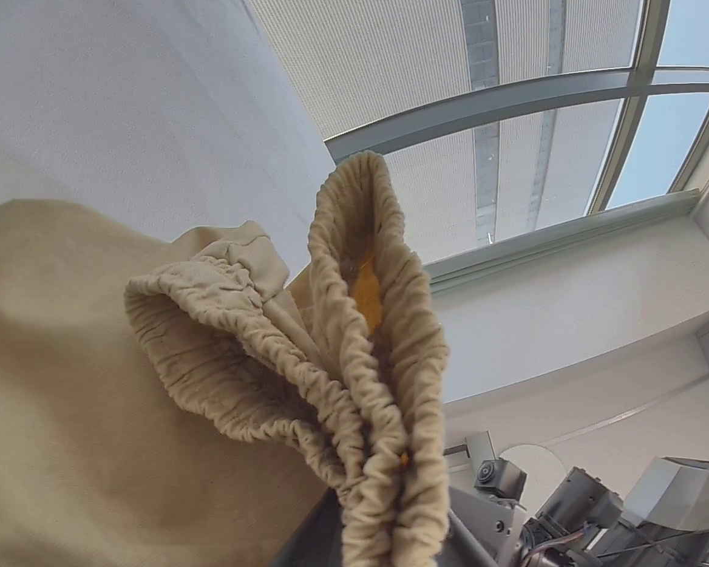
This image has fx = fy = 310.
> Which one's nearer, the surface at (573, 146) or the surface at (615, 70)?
The surface at (615, 70)
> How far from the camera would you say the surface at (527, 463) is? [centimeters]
~196 centimeters
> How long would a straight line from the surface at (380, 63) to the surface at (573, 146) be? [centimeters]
~116 centimeters
